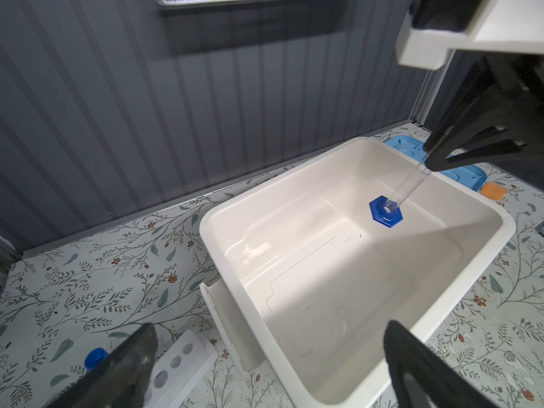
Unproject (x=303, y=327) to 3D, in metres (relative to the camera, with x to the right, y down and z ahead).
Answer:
(0.049, 0.179, 0.356)

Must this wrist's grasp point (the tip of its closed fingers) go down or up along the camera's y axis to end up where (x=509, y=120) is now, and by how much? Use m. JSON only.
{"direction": "up", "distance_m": 0.104}

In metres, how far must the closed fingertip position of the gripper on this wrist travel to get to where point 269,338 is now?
0.111

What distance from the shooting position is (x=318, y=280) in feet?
1.335

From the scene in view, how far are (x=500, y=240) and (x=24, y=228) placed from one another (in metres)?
0.789

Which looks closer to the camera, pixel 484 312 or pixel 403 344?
pixel 403 344

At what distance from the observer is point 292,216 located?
1.282 feet

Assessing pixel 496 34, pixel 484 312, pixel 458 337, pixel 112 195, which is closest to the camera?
pixel 496 34

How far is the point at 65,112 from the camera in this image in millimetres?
382

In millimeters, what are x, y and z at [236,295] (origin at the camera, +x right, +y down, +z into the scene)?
(-33, 80, 214)

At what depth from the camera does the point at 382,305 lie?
0.377m

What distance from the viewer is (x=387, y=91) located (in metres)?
0.709

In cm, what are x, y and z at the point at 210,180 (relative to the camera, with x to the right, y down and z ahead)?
(-16.2, -5.9, 60.6)

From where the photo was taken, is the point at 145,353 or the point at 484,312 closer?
the point at 145,353

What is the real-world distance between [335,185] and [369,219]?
104 mm

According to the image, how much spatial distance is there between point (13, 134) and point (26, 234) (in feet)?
0.712

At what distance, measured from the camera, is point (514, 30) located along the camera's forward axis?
129 mm

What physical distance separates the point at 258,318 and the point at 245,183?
0.420 metres

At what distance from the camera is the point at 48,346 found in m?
0.346

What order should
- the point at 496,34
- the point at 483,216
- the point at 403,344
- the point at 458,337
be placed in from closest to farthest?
the point at 403,344
the point at 496,34
the point at 483,216
the point at 458,337

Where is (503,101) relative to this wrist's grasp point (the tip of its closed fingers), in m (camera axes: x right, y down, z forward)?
(0.153, -0.113, 0.057)

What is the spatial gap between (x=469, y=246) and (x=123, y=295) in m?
0.545

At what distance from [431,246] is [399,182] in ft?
0.345

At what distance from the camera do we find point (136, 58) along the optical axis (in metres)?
0.384

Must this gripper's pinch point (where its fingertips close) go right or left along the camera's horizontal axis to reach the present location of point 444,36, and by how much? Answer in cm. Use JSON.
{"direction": "right", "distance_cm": 10.5}

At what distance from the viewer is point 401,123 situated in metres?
0.812
